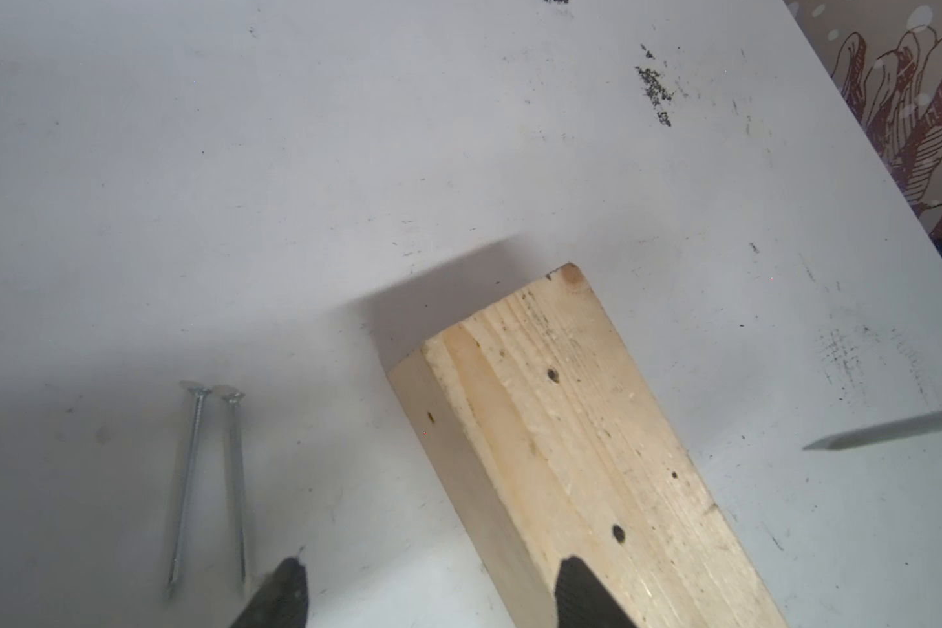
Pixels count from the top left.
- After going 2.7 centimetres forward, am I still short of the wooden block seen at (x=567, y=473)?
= yes
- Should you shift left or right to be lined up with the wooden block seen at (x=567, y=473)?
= right
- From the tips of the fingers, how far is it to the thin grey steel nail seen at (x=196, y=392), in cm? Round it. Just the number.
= 10
